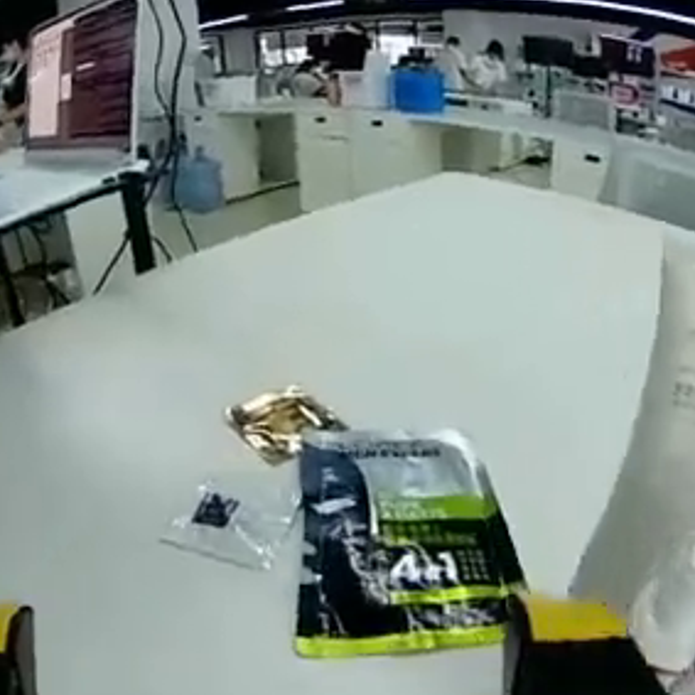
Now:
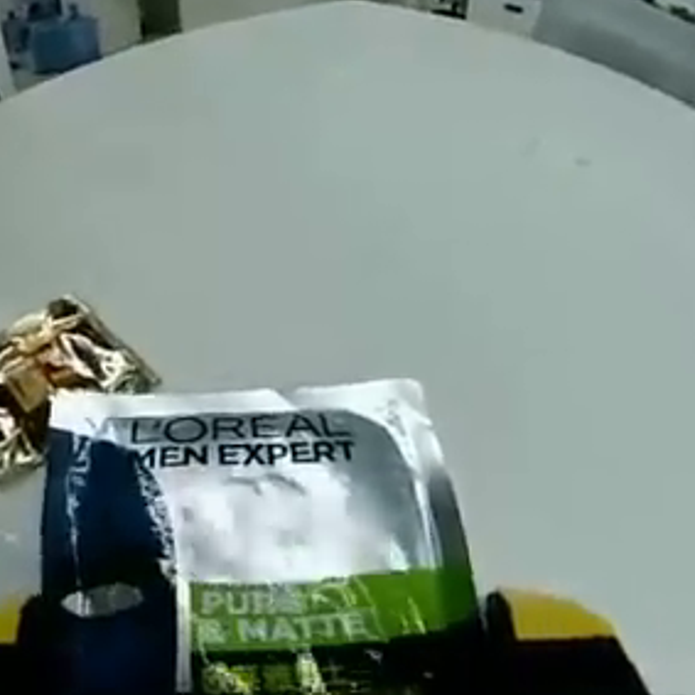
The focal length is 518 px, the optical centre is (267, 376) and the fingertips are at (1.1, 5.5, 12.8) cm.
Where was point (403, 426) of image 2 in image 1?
[463, 445]
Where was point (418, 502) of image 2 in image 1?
[471, 472]
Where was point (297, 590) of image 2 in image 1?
[418, 500]
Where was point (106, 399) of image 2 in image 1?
[326, 433]
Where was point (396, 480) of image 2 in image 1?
[460, 464]
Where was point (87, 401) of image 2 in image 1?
[317, 433]
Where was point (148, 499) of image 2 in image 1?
[352, 469]
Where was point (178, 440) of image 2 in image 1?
[361, 448]
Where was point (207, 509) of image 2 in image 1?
[377, 473]
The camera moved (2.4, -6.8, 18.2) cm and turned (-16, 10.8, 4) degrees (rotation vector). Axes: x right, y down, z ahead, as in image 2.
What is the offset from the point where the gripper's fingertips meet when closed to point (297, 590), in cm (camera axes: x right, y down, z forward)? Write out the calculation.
In image 1: (418, 500)
Lens distortion: small
Corrected for the turn = (418, 500) rotated by (16, -10.8, -4) degrees = (316, 344)
Disparity in y = 344 − 590 = -246 px
Pixels from centre = 344 − 376 = -32 px
Depth = (focal length × move down − pixels from centre × move ahead) / disparity = (518 × (-6.8) − (-32) × 18.2) / (-246) = (-3522.4 − (-582.4)) / (-246) = -2940 / (-246) = 12.0 cm
Right of the camera ≈ 0.7 cm
Down from the camera ≈ 5.3 cm
From the fingertips = (right, down, depth) − fingertips = (0.7, 5.3, 12.0) − (1.1, 5.5, 12.8) = (-0.4, -0.2, -0.8) cm
Would closing now pinch that exact spot? yes
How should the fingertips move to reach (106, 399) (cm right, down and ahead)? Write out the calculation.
In image 1: (326, 433)
Lens distortion: small
Corrected for the turn = (326, 433) rotated by (16, -10.8, -4) degrees = (226, 286)
Disparity in x = 226 − 106 = 120 px
Pixels from centre = 226 − 267 = -41 px
Depth = (focal length × move right − pixels from centre × move ahead) / disparity = (518 × 2.4 − (-41) × 18.2) / 120 = (1243.2 − (-746.2)) / 120 = 1989.4 / 120 = 16.6 cm
Right of the camera = (x − centre x) × depth / focal length = (106 − 267) × 16.6 / 518 = -5.2 cm
Down from the camera = (y − centre y) × depth / focal length = (399 − 376) × 16.6 / 518 = 0.7 cm
From the fingertips = (right, down, depth) − fingertips = (-5.2, 0.7, 16.6) − (1.1, 5.5, 12.8) = (-6.3, -4.8, 3.8) cm
Would closing now pinch that exact spot? no
